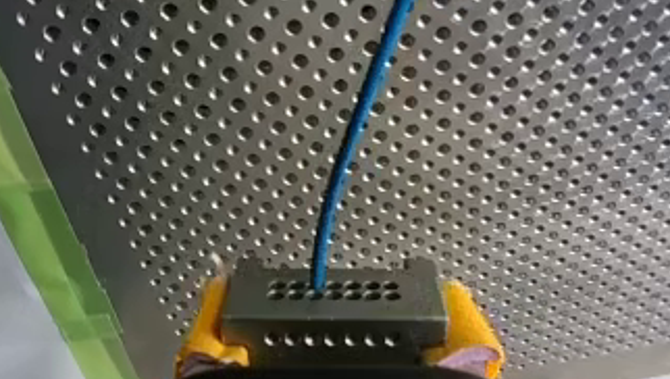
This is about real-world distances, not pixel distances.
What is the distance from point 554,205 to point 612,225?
5.9 cm

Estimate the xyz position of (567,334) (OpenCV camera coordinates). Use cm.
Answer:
(20.7, 12.9, 55.9)

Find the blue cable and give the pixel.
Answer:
(358,121)

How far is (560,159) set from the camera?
42.2 centimetres

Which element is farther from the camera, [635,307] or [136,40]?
[635,307]

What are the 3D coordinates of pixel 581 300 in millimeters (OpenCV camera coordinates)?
(207, 94, 529)

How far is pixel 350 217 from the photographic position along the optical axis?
0.429m

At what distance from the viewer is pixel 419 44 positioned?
352mm

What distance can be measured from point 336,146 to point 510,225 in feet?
0.505

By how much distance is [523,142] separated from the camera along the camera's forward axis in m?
0.408

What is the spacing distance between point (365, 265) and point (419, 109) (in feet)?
0.460

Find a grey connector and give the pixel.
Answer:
(333, 309)

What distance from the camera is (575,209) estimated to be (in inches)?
17.89

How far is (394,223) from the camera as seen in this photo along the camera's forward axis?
438 millimetres

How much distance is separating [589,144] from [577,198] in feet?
0.151

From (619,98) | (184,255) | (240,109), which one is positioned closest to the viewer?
(240,109)

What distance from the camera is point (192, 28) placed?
330mm

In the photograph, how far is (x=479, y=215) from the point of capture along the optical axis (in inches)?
17.53

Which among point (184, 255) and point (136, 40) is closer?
point (136, 40)
